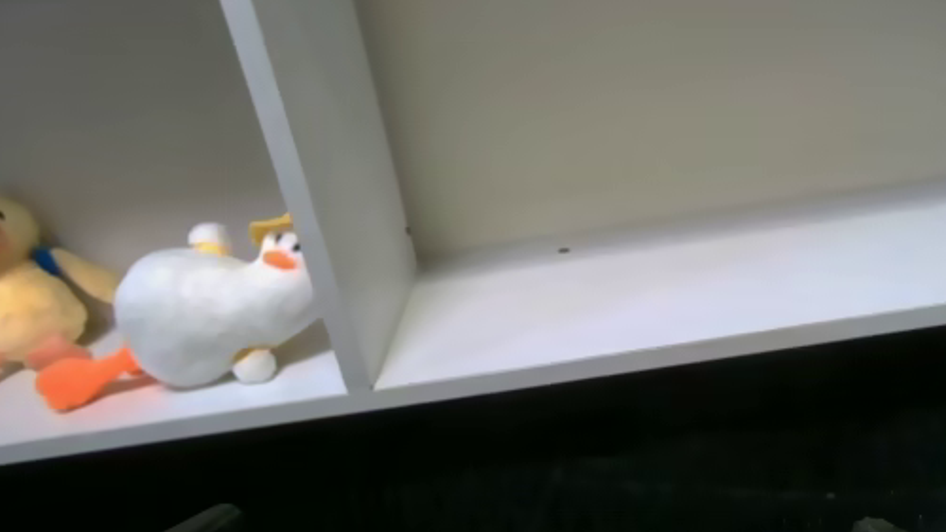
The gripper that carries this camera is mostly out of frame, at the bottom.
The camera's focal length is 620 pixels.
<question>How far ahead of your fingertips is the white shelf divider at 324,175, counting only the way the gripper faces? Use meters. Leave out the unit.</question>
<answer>0.224</answer>
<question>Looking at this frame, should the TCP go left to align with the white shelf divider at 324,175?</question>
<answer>Yes</answer>
